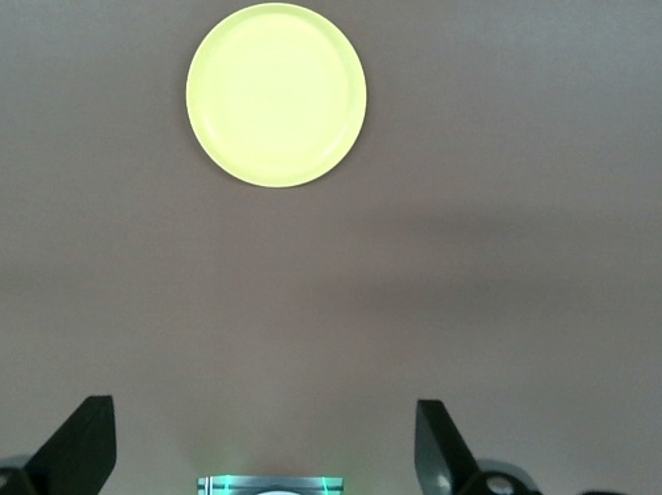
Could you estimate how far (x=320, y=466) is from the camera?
2.246 ft

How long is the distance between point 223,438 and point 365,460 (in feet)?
0.62

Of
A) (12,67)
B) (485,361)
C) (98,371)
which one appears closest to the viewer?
(12,67)

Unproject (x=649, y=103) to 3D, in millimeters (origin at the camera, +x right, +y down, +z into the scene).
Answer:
(355, -161, 578)

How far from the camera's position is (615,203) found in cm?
61.2

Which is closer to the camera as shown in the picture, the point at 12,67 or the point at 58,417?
the point at 12,67

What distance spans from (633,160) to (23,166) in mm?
679

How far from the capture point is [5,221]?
1.764ft

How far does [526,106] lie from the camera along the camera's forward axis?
56.4 cm

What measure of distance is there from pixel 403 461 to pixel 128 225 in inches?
18.40

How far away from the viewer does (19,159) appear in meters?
0.52

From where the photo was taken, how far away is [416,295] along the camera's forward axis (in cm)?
62.1

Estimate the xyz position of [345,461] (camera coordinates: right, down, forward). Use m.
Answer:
(0.018, 0.282, 0.686)

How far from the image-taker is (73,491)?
122 millimetres

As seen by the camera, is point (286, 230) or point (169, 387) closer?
point (286, 230)

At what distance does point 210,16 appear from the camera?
1.633 feet

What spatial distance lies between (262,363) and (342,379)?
103 millimetres

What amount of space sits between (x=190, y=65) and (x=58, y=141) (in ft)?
0.53

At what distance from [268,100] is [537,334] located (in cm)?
43.5

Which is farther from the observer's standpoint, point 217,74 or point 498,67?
point 498,67

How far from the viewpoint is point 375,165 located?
566 mm

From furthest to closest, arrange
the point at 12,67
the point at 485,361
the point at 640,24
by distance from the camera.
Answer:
the point at 485,361 → the point at 640,24 → the point at 12,67

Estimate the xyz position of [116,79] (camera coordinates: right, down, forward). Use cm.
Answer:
(-22.0, -17.3, 50.6)
